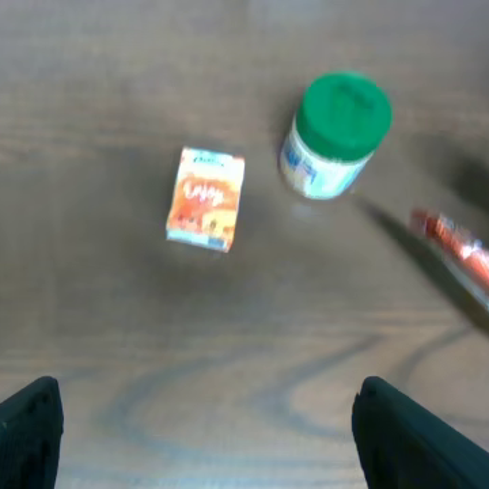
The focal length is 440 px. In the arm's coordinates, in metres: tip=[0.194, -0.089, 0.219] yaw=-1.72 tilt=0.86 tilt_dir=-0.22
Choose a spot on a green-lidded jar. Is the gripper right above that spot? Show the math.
Green-lidded jar: at (342, 121)
Spot straight below the gripper: (177, 421)
Error right in the picture ≈ 0.109 m
Error up in the picture ≈ 0.197 m
Picture right, in the arm's axes = (cos(yaw), sin(yaw)) = (cos(-1.72), sin(-1.72)) = (-0.149, -0.989)
Picture up, in the arm's axes = (-sin(yaw), cos(yaw)) = (0.989, -0.149)
Move = error right × picture right + error up × picture up = 0.109 × (-0.149, -0.989) + 0.197 × (0.989, -0.149) = (0.179, -0.137) m
Goal = tip + move = (0.194, -0.089) + (0.179, -0.137) = (0.373, -0.226) m
Distance to move = √(0.179² + (-0.137)²) = 0.225 m
Lined up (within 0.02 m)? 0.225 ≥ 0.02, so no
